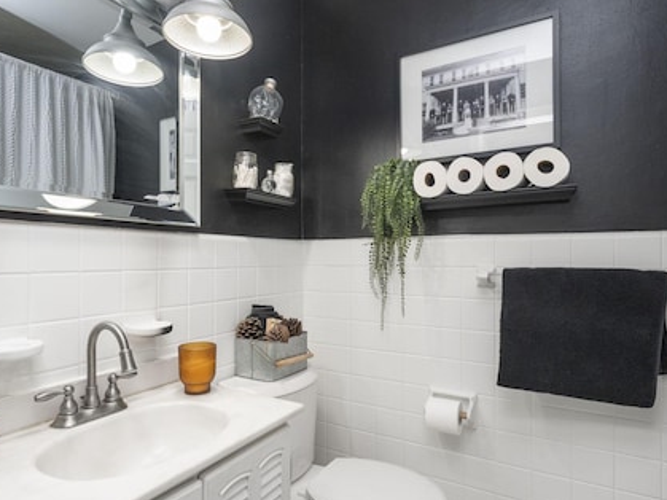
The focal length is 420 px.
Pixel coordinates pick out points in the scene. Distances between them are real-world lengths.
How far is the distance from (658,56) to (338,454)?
1859 millimetres

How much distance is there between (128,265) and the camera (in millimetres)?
1201

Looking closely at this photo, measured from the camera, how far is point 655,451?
4.45ft

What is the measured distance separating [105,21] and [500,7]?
1.35 m

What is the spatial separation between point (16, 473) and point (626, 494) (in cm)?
169

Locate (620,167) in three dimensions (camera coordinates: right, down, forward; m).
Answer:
(0.91, -0.26, 1.44)

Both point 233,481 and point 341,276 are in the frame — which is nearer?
point 233,481

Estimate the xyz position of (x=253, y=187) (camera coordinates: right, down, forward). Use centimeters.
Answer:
(-31, -24, 161)

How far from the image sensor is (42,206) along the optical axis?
0.98 m

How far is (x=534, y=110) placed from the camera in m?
1.55

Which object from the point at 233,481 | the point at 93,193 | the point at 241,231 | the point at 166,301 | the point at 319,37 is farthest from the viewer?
the point at 319,37

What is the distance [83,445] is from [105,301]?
0.37 meters

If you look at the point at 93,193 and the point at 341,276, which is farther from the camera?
the point at 341,276

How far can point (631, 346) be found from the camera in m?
1.31

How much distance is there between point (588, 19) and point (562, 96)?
0.25 metres

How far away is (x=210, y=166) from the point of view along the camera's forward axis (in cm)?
152

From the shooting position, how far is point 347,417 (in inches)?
72.8

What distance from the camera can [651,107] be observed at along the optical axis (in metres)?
1.41

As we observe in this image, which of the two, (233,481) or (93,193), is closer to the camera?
(233,481)

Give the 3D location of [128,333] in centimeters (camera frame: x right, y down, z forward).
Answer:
(-59, 24, 116)

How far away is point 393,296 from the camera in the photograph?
5.79 feet

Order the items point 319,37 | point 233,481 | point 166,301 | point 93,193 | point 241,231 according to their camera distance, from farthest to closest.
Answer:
point 319,37 → point 241,231 → point 166,301 → point 93,193 → point 233,481

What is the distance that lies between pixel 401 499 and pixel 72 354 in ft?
3.43
